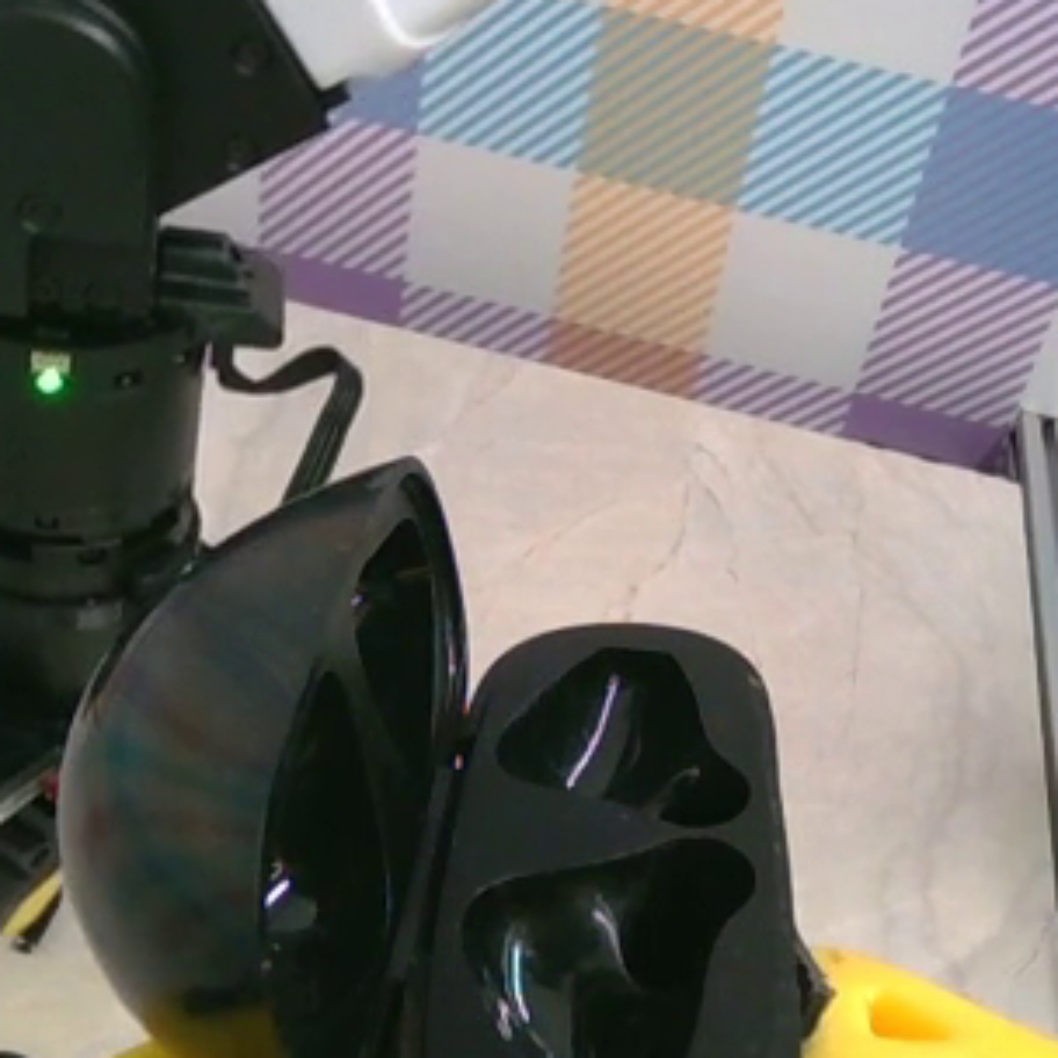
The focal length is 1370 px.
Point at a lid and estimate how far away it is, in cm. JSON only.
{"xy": [262, 736], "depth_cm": 7.0}
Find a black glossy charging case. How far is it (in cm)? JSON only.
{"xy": [325, 850], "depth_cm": 7.2}
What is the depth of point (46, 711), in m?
0.312
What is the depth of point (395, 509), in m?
0.087
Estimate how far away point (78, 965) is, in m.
0.395
